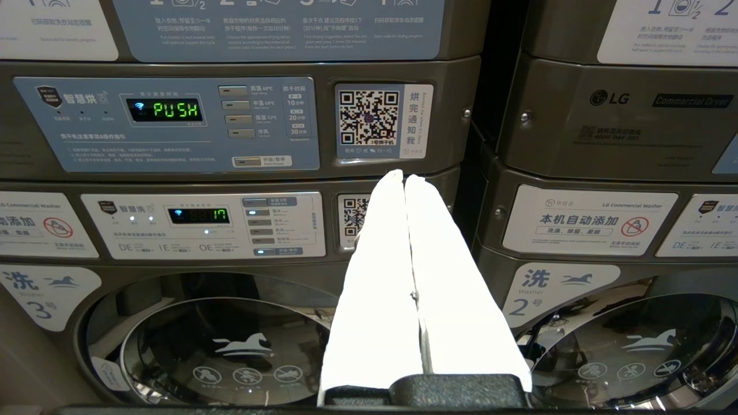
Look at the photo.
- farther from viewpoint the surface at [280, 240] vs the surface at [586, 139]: surface at [280, 240]
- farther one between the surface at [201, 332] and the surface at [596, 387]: surface at [596, 387]
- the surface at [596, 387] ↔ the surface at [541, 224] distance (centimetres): 49.1
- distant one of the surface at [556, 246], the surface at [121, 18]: surface at [556, 246]
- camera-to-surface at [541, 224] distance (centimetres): 48.9
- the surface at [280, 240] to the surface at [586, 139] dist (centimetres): 37.7
